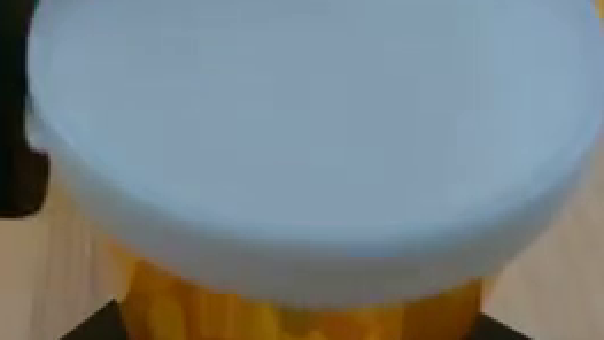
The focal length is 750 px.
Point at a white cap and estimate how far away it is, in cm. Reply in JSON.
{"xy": [320, 51], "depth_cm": 5.7}
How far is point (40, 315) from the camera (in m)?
0.20
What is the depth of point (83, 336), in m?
0.09
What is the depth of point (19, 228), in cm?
21.7
